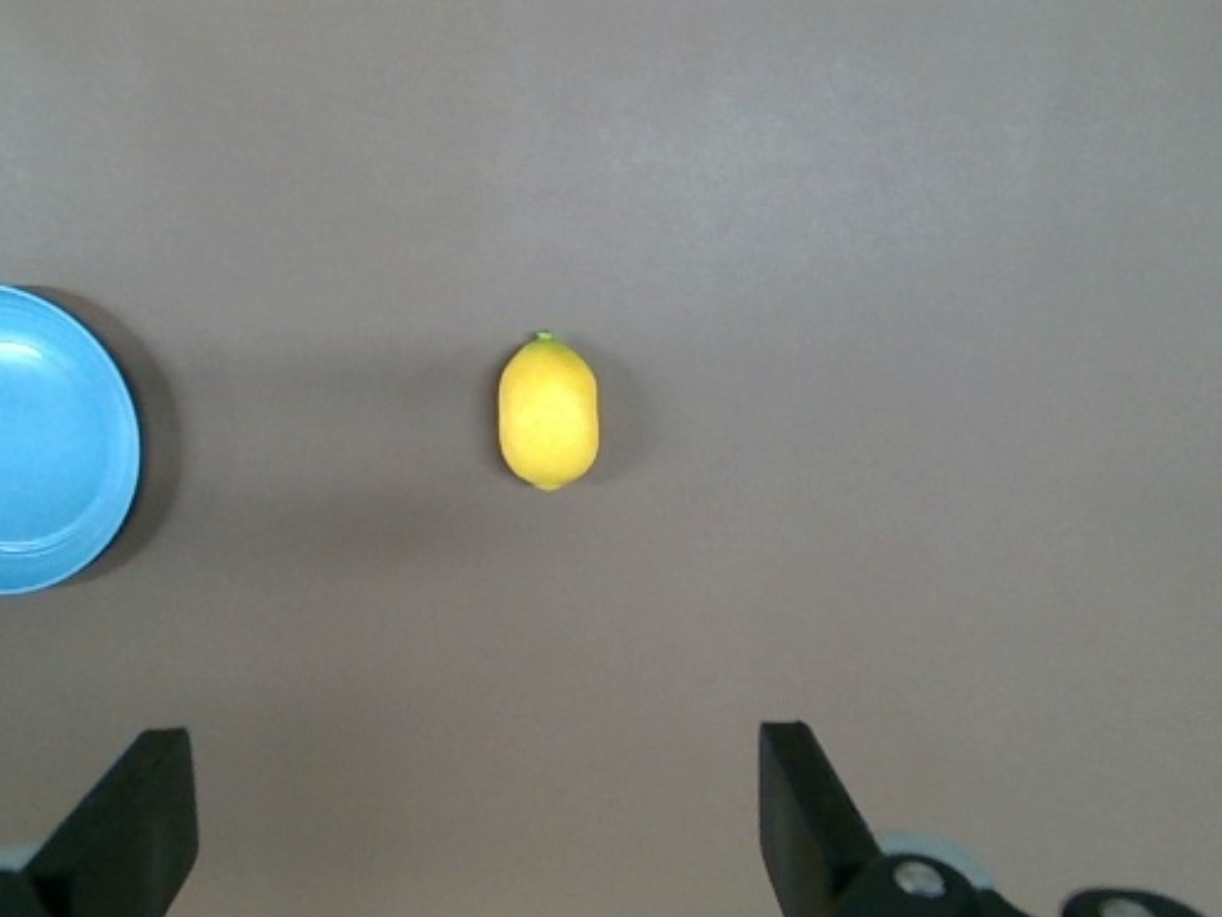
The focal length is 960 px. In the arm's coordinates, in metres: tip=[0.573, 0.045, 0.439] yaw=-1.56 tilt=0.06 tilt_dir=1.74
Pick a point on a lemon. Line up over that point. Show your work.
Lemon: at (545, 386)
Spot straight below the gripper: (557, 411)
Error right in the image ≈ -0.006 m
Error up in the image ≈ 0.014 m
Image right, in the arm's axes = (cos(yaw), sin(yaw)) = (cos(-1.56), sin(-1.56)) = (0.011, -1.000)
Image up, in the arm's axes = (-sin(yaw), cos(yaw)) = (1.000, 0.011)
Move = error right · image right + error up · image up = -0.006 · (0.011, -1.000) + 0.014 · (1.000, 0.011) = (0.014, 0.006) m
New position = tip + move = (0.573, 0.045) + (0.014, 0.006) = (0.587, 0.051) m
Distance to move = √(0.014² + 0.006²) = 0.015 m
Lined up to begin with (within 0.02 m)? 0.015 < 0.02, so yes
